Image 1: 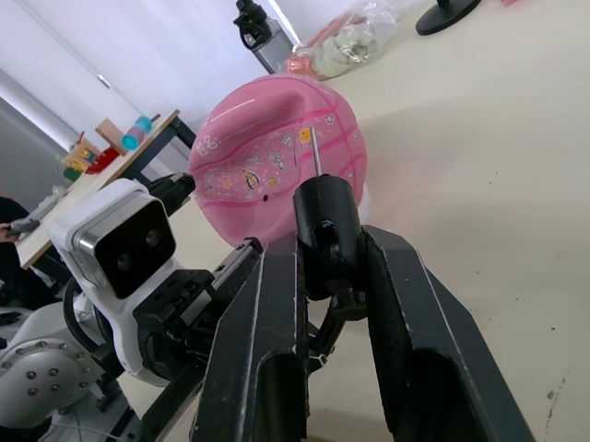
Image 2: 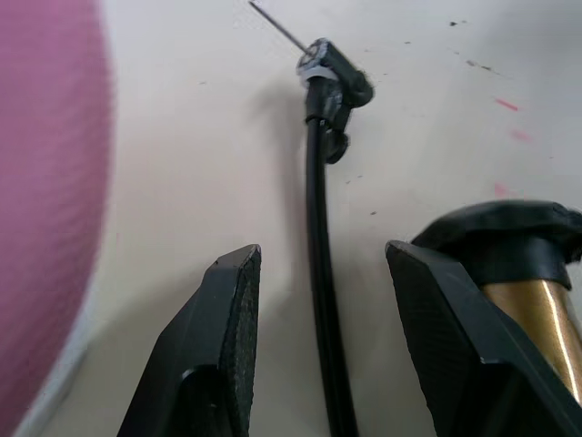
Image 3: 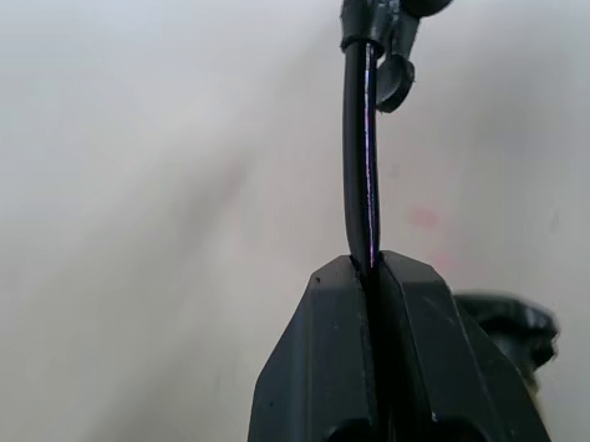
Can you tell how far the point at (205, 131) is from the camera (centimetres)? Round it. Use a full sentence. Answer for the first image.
The distance between the lens and the point at (205, 131) is 33 centimeters.
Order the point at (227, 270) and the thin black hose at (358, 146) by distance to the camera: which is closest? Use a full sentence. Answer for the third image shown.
Checking the point at (227, 270) against the thin black hose at (358, 146), the one with less depth is the thin black hose at (358, 146).
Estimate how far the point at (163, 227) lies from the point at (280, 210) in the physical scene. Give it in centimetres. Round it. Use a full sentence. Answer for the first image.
The point at (163, 227) lies at a distance from the point at (280, 210) of about 12 centimeters.
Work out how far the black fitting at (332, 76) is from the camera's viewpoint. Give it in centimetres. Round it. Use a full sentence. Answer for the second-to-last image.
The z-distance from the camera to the black fitting at (332, 76) is 13 centimeters.
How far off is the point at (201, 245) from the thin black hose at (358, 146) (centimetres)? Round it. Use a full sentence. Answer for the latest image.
The estimated distance from the point at (201, 245) to the thin black hose at (358, 146) is 8 centimeters.
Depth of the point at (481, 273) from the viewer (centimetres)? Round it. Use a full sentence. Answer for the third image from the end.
The point at (481, 273) has a depth from the camera of 23 centimeters.
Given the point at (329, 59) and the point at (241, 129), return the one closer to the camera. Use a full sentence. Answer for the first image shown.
Of the point at (329, 59) and the point at (241, 129), nearest the camera position is the point at (241, 129).
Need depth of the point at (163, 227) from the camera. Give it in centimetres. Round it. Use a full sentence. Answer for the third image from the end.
As far as I can tell, the point at (163, 227) is 19 centimeters from the camera.
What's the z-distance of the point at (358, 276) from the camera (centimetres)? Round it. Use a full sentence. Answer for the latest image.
The z-distance from the camera to the point at (358, 276) is 9 centimeters.
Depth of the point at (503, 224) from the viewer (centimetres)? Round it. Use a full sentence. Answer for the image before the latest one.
The point at (503, 224) sits 9 centimeters from the camera.
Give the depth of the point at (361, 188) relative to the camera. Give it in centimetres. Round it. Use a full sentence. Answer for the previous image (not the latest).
The range from the camera to the point at (361, 188) is 13 centimeters.
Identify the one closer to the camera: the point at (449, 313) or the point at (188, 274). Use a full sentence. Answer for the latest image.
Comparing the point at (449, 313) and the point at (188, 274), the smaller distance from the camera belongs to the point at (449, 313).
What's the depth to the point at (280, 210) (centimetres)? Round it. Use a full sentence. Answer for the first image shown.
From where the picture was taken, the point at (280, 210) is about 30 centimeters away.
